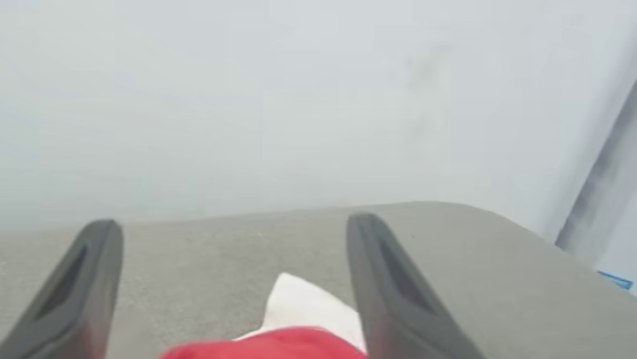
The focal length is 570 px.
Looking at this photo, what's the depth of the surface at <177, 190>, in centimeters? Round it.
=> Looks like 64 cm.
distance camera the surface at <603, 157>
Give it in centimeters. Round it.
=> I'd estimate 123 cm.
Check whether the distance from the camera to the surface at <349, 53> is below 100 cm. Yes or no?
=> yes
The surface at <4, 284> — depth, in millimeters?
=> The camera is 327 mm from the surface at <4, 284>.
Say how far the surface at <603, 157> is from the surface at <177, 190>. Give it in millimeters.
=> Somewhere around 953 mm.
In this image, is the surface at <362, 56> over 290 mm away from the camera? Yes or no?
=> yes
